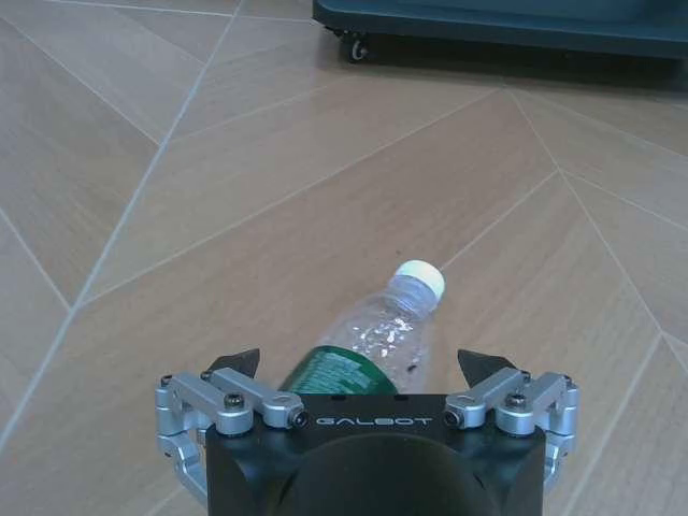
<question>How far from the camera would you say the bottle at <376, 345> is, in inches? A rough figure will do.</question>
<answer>8 in</answer>
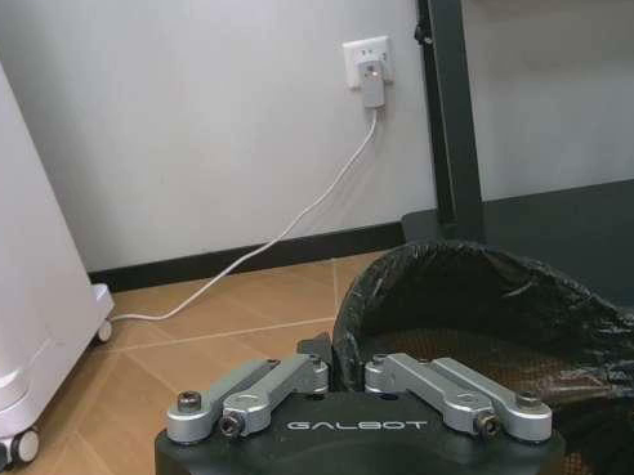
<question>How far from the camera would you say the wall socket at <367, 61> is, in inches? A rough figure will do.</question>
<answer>36 in</answer>
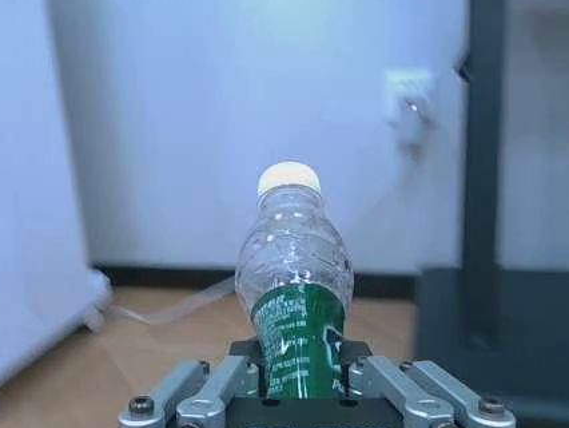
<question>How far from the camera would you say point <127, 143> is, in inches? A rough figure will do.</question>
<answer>43 in</answer>
